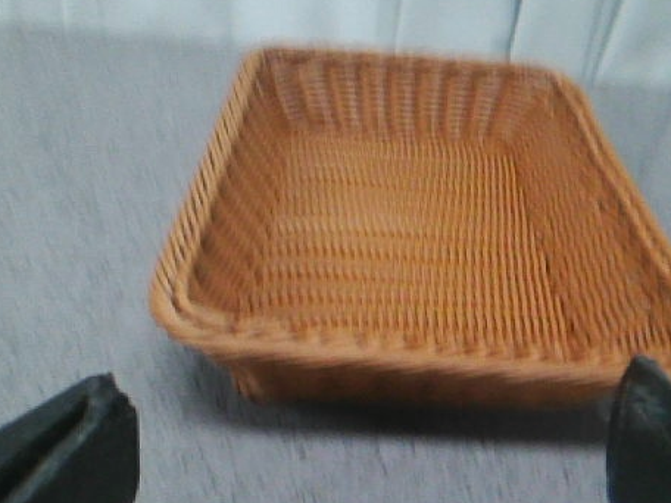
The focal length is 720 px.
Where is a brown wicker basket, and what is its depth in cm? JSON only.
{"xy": [423, 230], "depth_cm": 45.0}
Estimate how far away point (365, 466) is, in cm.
31.2
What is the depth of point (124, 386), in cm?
33.3
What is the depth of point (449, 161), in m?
0.529
